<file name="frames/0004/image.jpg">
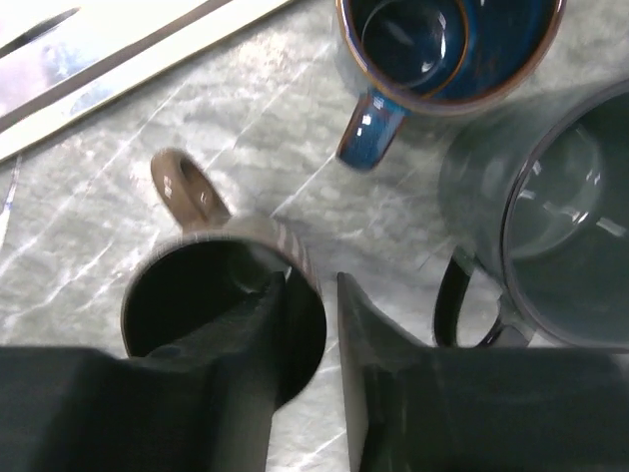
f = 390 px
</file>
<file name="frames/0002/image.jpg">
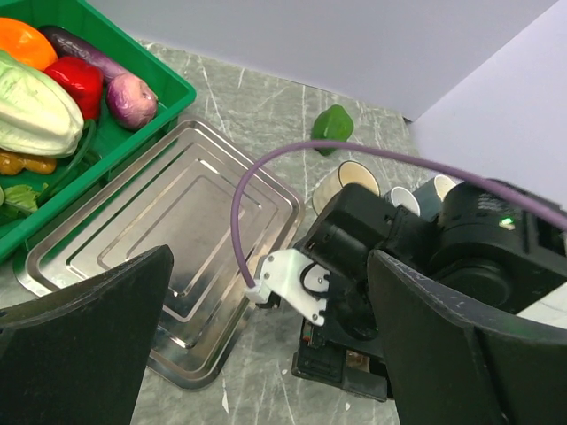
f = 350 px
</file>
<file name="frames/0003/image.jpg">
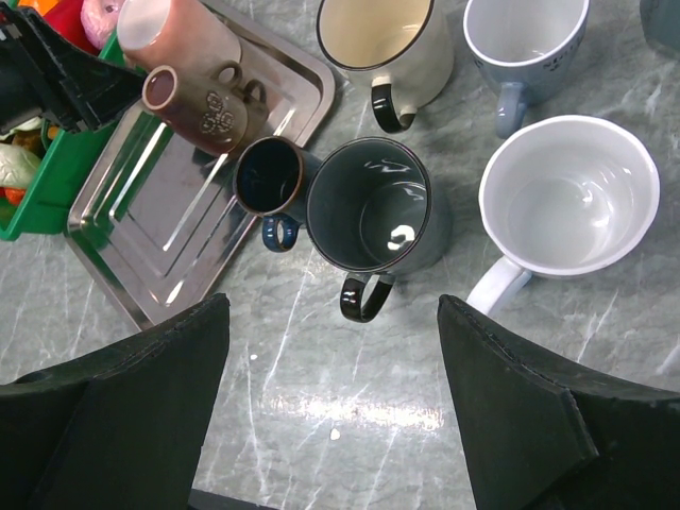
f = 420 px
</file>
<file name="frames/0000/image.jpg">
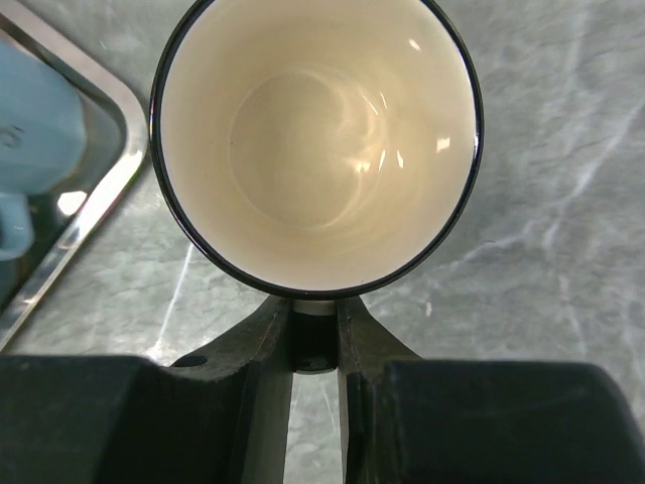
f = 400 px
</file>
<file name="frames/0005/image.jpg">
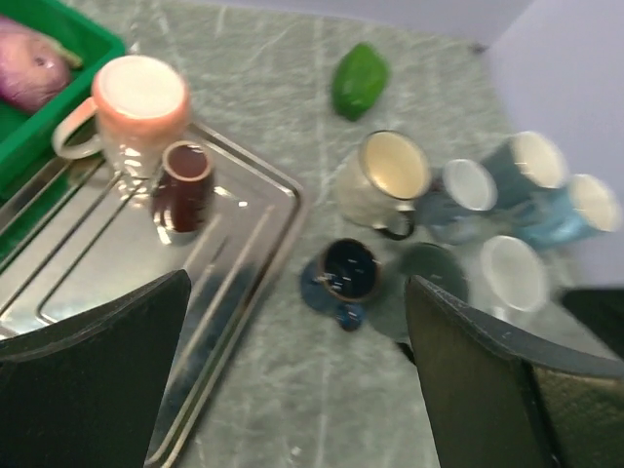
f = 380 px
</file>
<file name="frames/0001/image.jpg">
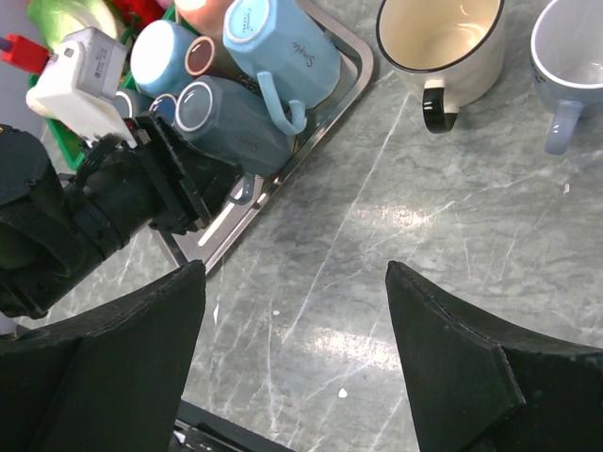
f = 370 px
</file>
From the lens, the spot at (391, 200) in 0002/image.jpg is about 23.5 inches away.
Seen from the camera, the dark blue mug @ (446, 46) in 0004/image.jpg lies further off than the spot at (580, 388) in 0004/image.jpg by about 5.7 inches.
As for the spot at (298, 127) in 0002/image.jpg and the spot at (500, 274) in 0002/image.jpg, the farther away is the spot at (298, 127) in 0002/image.jpg.
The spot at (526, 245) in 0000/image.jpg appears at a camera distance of 10.1 inches.
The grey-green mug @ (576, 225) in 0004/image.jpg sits 7.7 inches from the camera.
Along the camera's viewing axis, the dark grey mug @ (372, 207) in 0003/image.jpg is 13.9 inches out.
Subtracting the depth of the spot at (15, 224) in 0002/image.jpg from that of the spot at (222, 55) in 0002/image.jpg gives 11.9 inches.
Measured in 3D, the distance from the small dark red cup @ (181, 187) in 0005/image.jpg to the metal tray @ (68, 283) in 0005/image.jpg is 5.4 inches.
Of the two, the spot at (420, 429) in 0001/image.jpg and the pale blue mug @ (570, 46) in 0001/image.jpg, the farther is the pale blue mug @ (570, 46) in 0001/image.jpg.
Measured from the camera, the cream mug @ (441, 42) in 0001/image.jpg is 13.3 inches away.
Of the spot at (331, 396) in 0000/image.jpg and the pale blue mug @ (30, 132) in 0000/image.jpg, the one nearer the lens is the pale blue mug @ (30, 132) in 0000/image.jpg.
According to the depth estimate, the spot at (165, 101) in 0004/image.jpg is 7.6 inches from the camera.
